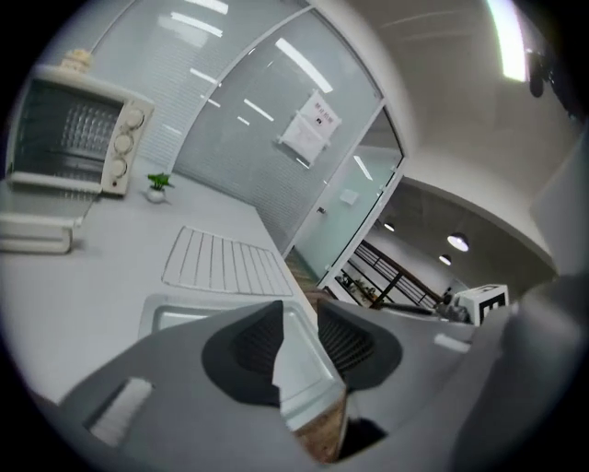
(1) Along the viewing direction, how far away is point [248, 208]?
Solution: 85.8 centimetres
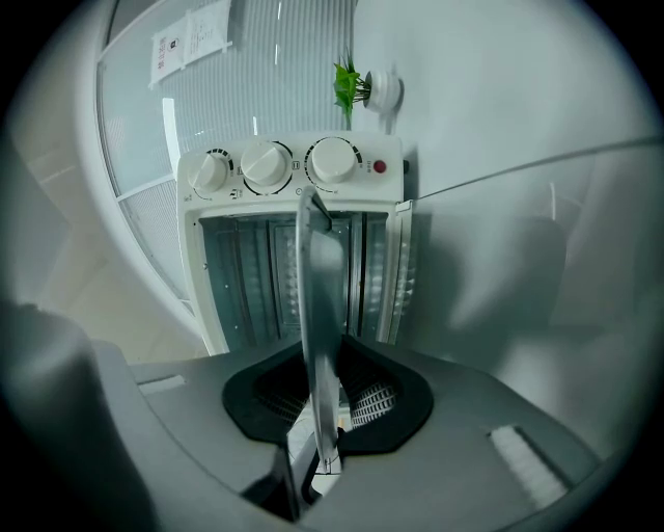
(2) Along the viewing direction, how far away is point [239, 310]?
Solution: 22.0 centimetres
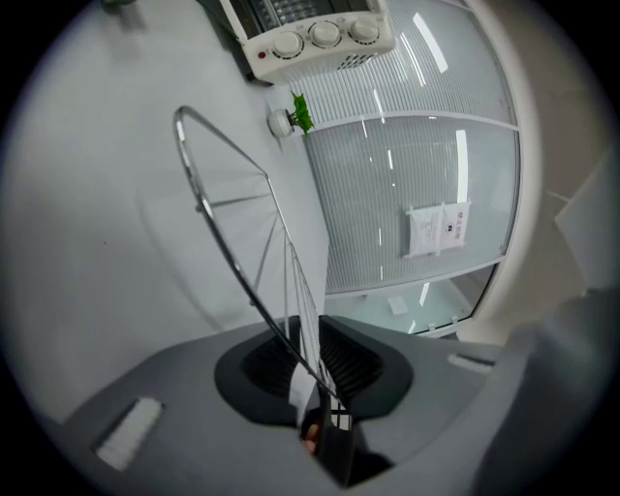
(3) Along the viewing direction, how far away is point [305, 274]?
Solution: 30.3 centimetres
